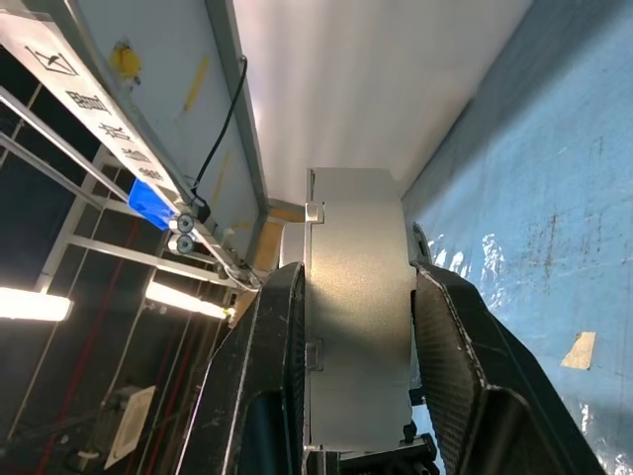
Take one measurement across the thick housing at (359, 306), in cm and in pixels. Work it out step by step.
Real size: about 7.6 cm
Endpoints: (359, 169), (361, 450)
Size in the image = sqrt((361 - 359)^2 + (450 - 169)^2) = 281 px
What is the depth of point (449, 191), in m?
0.715
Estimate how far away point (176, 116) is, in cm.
52.3
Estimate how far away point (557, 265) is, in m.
0.318
